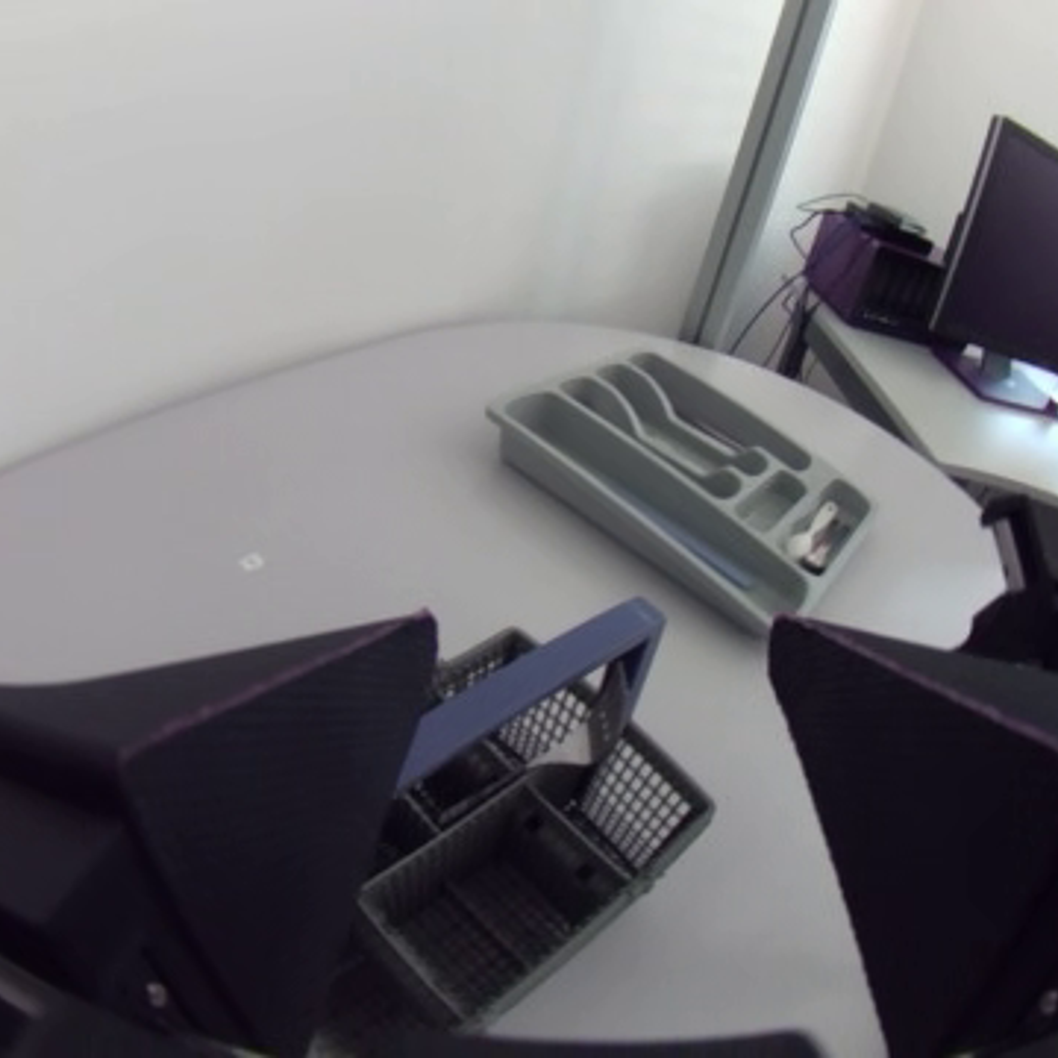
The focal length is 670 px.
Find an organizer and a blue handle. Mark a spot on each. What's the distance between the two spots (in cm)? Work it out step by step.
Organizer: pixel (627, 439), depth ≈ 66.2 cm
Blue handle: pixel (615, 636), depth ≈ 24.8 cm
Gap in the image plane ≈ 10.1 cm
Depth gap = 66.2 − 24.8 = 41.4 cm
Distance = √(gap in the image plane² + depth gap²) = √(10.1² + 41.4²) = 42.6 cm
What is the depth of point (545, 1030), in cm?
27.2
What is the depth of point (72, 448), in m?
0.519
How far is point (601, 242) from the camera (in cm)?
109.5
